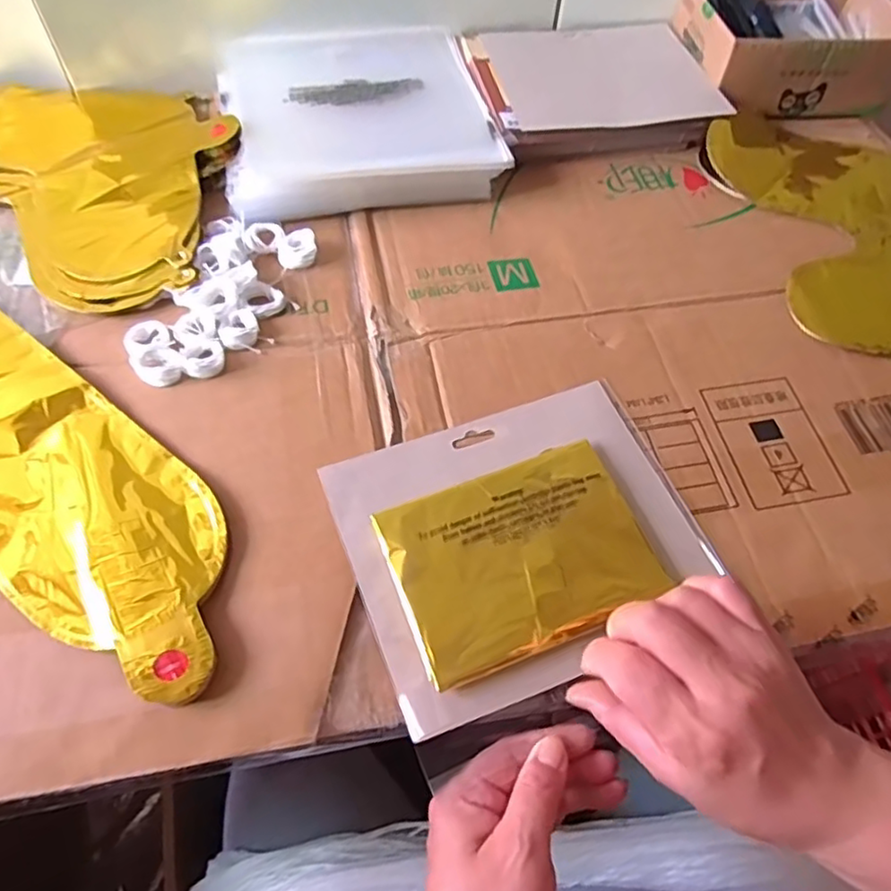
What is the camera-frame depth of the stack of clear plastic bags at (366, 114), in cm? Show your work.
Opposite edges: (230, 185), (513, 156)
Physical size across the view ≈ 24.6 cm
Size in pixels = √((513 - 230)² + (185 - 156)²) = 284 px
Focal length ≈ 640 px
Distance from the camera = focal length × physical size / size in pixels = 640 × 24.6 / 284 = 55.4 cm
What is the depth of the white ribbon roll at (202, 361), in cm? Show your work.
Opposite edges: (179, 353), (225, 353)
Physical size across the view ≈ 3.0 cm
Size in pixels = 225 - 179 = 46 px
Distance from the camera = focal length × physical size / size in pixels = 640 × 3.0 / 46 = 41.7 cm
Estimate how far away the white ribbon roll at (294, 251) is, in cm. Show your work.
Opposite edges: (296, 229), (296, 270)
Physical size across the view ≈ 3.0 cm
Size in pixels = 270 - 229 = 41 px
Distance from the camera = focal length × physical size / size in pixels = 640 × 3.0 / 41 = 46.8 cm
